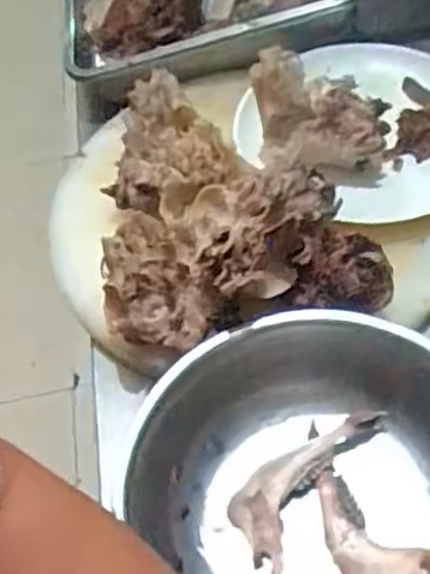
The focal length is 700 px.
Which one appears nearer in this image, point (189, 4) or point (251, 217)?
point (251, 217)

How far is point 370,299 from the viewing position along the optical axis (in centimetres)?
61.0

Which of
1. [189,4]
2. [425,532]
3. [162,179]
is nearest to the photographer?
[425,532]

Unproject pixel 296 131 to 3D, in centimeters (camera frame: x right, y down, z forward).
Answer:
(8.8, -16.4, 74.9)

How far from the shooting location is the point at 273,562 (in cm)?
57.3

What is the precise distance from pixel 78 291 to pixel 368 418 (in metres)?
0.351

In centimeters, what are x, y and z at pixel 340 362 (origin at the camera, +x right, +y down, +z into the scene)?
(11.3, 6.8, 61.9)

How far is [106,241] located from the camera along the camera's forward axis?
0.659 m

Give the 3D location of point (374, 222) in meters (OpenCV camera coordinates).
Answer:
(0.163, -0.065, 0.707)

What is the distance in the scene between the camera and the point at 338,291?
610mm

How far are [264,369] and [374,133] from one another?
281mm

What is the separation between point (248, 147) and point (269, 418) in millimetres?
311

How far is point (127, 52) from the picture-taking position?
0.927 meters

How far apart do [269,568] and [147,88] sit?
49.5 cm

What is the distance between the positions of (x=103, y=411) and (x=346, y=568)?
28.3cm

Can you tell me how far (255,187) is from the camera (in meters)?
0.628

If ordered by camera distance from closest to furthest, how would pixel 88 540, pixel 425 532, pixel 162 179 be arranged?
1. pixel 88 540
2. pixel 425 532
3. pixel 162 179

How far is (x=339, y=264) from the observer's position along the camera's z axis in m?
0.599

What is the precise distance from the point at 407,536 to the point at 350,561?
0.208 ft

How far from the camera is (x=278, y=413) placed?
0.641 metres

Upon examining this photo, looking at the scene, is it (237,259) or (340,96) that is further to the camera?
(340,96)

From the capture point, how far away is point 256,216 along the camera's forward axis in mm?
622

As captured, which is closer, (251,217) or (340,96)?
(251,217)
